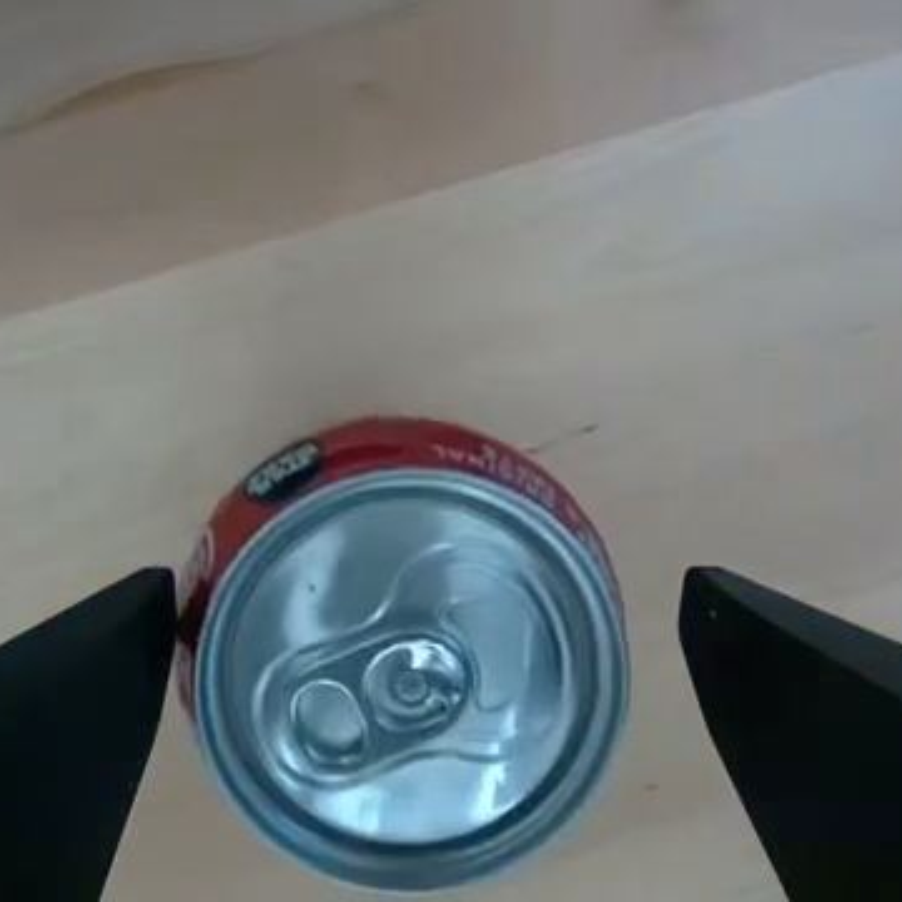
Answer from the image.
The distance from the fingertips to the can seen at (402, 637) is 0.7 centimeters.
